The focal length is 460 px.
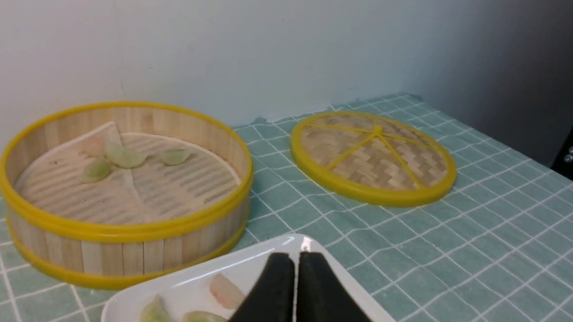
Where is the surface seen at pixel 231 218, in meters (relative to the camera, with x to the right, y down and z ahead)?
(-0.056, 0.058, 0.465)

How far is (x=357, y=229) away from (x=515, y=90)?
97.2 cm

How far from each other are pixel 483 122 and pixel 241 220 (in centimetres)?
99.2

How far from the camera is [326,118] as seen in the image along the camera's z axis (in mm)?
762

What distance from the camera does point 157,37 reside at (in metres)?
0.582

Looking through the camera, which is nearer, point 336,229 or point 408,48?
point 336,229

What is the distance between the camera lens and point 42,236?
0.405 m

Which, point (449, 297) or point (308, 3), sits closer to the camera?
point (449, 297)

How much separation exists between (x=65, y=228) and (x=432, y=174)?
0.489 meters

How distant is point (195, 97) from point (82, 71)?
16.1 centimetres

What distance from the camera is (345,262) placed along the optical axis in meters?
0.502

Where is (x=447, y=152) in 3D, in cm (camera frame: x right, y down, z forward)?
(26.0, -1.4, 73.7)

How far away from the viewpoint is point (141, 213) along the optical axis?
46.8 cm

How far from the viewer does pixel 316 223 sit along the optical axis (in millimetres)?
552

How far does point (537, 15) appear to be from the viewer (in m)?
1.159

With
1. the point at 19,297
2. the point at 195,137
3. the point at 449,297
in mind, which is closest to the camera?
the point at 19,297

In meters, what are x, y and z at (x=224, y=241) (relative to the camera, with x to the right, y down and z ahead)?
(-0.064, 0.084, 0.470)

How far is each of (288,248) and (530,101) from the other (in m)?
1.220

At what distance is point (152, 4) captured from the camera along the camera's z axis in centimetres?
55.9

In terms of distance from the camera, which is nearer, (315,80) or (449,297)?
(449,297)

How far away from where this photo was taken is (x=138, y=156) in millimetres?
546

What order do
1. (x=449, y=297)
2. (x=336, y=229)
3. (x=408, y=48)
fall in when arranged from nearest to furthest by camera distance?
(x=449, y=297) < (x=336, y=229) < (x=408, y=48)

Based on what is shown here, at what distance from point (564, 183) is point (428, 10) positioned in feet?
1.306
